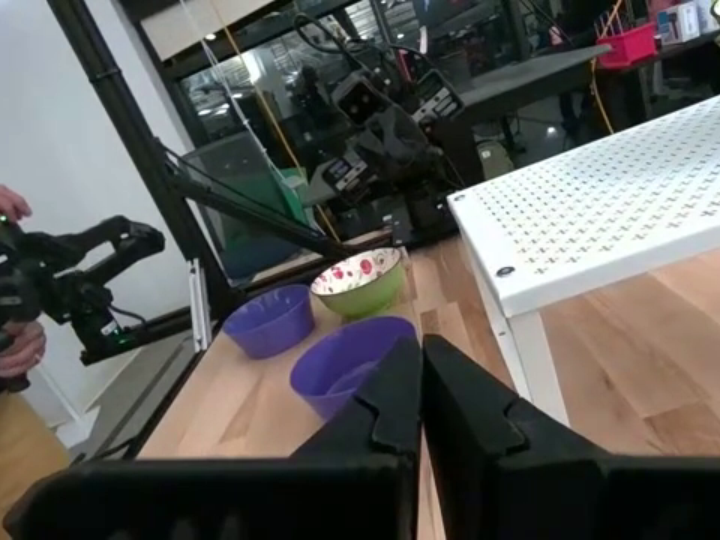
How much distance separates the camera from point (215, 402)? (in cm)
55.8 centimeters
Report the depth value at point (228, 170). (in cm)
298.1 centimeters
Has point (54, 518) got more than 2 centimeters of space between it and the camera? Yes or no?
Yes
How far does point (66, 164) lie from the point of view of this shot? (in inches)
114.9 inches
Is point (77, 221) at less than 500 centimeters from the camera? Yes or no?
Yes
